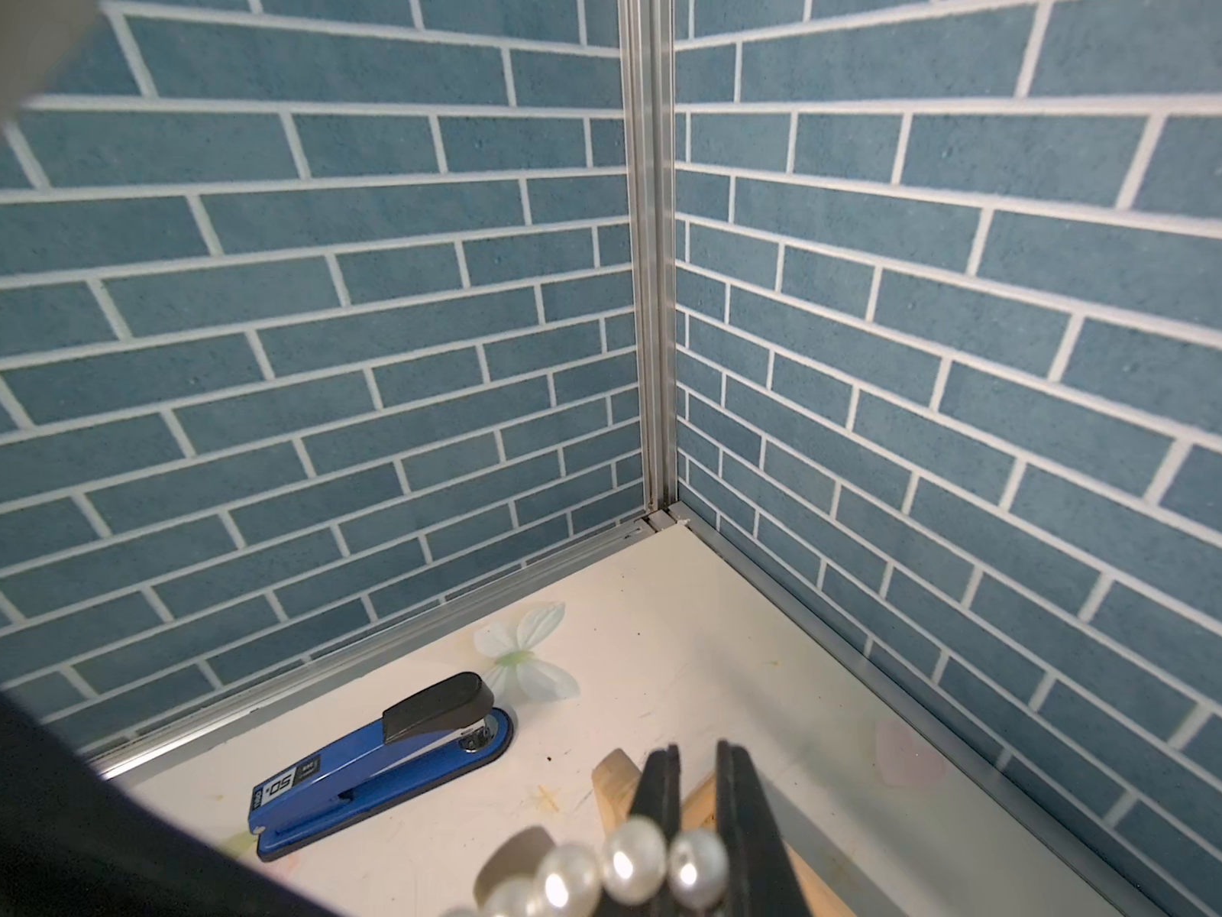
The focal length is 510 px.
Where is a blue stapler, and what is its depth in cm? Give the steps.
Location: (443, 733)
Endpoints: (359, 728), (393, 805)
Apparent size = sqrt((393 - 359)**2 + (805 - 728)**2) = 84 px
Actual size ~ 5.6 cm
Distance from the camera = focal length * actual size / apparent size = 510 * 5.6 / 84 = 34.0 cm
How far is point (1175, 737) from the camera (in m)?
0.29
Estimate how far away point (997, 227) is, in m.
0.29
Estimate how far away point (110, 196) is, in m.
0.30
